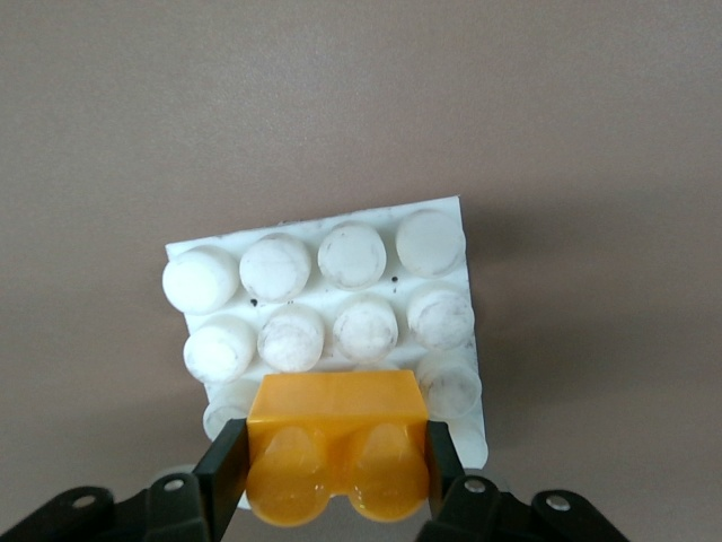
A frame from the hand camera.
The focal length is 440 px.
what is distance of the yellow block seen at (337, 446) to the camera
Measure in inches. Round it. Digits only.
6
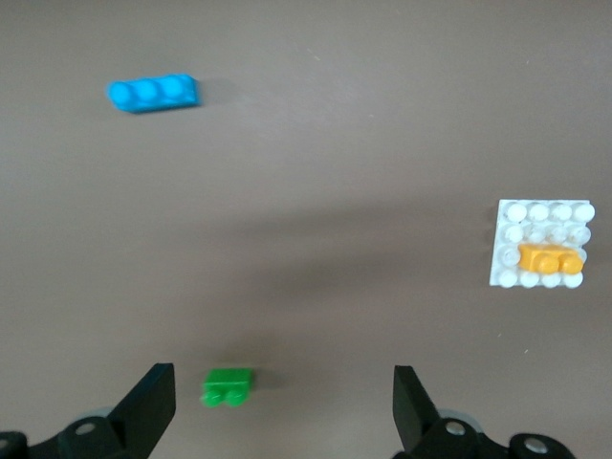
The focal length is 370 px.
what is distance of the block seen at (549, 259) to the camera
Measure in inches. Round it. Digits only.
19
